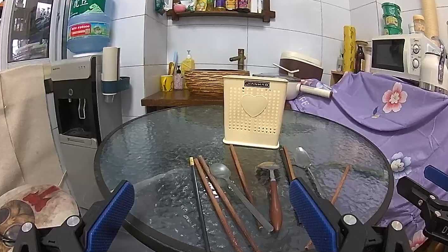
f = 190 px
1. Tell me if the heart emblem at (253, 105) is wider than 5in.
No.
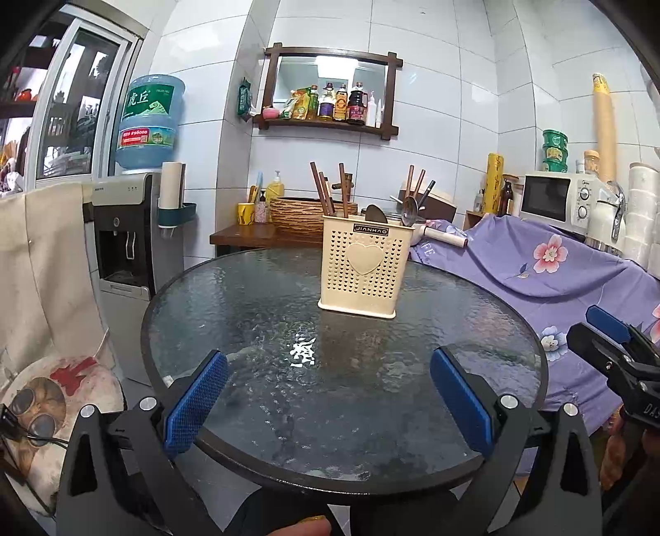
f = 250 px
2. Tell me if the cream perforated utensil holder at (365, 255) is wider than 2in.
Yes.
